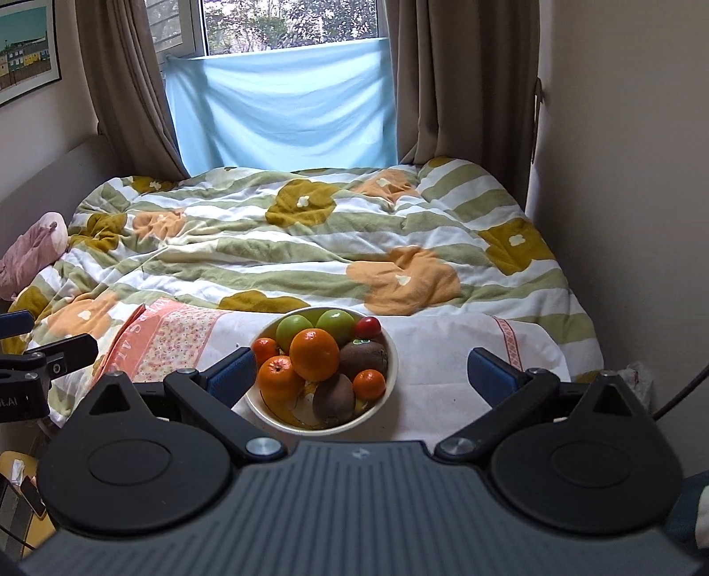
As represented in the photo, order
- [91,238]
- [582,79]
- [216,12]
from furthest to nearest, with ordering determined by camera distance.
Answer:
[216,12], [91,238], [582,79]

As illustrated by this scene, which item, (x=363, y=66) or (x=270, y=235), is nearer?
(x=270, y=235)

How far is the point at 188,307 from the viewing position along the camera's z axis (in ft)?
1.883

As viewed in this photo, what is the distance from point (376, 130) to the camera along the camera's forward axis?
1.483m

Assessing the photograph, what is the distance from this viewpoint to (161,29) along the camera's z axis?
112.6cm

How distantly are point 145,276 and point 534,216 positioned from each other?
1563 millimetres

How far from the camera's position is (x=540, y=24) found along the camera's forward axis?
3.024 feet

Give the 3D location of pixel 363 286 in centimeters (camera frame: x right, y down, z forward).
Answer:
(1.3, 3.5, 79.6)

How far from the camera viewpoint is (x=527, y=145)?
48.01 inches

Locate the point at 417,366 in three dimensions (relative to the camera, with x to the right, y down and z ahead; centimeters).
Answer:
(7.9, 12.6, 42.6)

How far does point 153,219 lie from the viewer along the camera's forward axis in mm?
1084

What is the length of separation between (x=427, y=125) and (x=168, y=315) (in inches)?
42.87

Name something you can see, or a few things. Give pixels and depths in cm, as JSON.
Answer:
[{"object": "bowl", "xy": [386, 389], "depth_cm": 36.5}]

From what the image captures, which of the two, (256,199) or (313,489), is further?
(256,199)

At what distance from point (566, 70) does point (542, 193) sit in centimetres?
54.5

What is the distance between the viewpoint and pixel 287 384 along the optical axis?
366 millimetres

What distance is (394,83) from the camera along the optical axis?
4.215 feet

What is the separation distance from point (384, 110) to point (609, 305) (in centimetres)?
124.4
